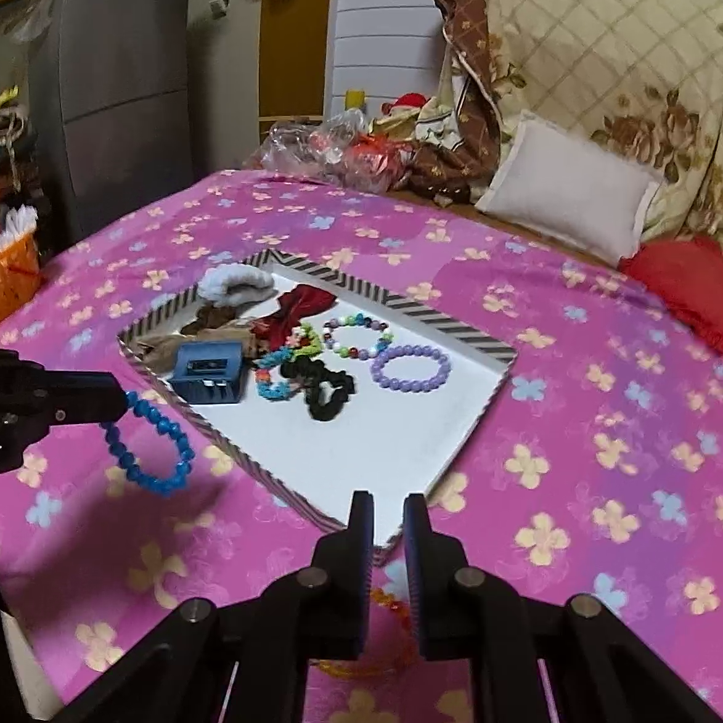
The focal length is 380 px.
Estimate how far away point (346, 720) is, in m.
0.157
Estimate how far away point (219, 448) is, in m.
0.274
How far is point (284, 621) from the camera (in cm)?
6.3
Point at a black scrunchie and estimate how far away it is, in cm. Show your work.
Pixel: (311, 372)
Endpoints: (302, 355), (341, 410)
Size in pixels = √((341 − 302)² + (410 − 355)²) = 67 px
Actual size ≈ 5.8 cm
Depth = focal length × actual size / size in pixels = 380 × 5.8 / 67 = 32.9 cm
